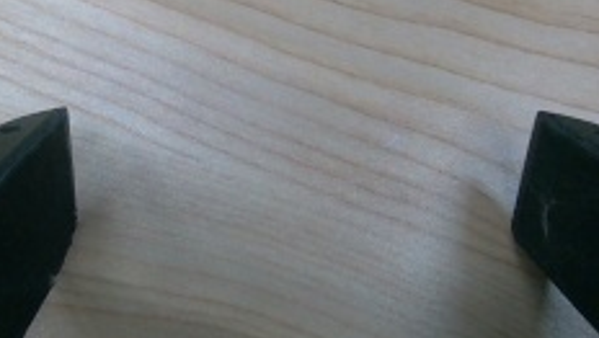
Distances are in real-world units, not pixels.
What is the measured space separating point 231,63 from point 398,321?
5.9 centimetres

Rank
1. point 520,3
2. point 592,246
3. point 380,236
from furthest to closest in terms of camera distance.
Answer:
point 520,3, point 380,236, point 592,246

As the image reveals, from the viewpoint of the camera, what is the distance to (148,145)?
10.6 centimetres

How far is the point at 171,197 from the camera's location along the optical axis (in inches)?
4.05

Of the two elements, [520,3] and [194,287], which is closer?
[194,287]

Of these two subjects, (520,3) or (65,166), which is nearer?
(65,166)

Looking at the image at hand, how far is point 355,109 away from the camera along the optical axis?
0.113 metres

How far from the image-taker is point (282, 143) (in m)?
0.109

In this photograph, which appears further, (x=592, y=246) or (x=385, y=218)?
(x=385, y=218)

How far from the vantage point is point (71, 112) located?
0.352 feet

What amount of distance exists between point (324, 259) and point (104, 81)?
0.056m

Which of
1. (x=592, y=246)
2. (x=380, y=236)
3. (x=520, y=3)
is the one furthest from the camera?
(x=520, y=3)

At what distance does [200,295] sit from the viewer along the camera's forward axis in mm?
97

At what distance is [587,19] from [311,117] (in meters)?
0.066

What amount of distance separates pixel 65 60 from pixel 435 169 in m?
0.078

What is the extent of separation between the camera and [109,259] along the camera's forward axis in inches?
3.86

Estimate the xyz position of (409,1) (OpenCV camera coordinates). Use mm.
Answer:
(24, -37, 125)

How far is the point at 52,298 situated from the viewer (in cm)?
9.6

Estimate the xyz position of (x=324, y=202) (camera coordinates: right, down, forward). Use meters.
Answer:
(0.004, 0.006, 0.105)

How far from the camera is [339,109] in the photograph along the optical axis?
0.113 metres

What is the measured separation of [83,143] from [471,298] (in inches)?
2.99

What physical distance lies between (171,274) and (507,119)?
0.072m

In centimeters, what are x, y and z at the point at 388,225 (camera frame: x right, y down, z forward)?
(1.6, 1.0, 10.5)
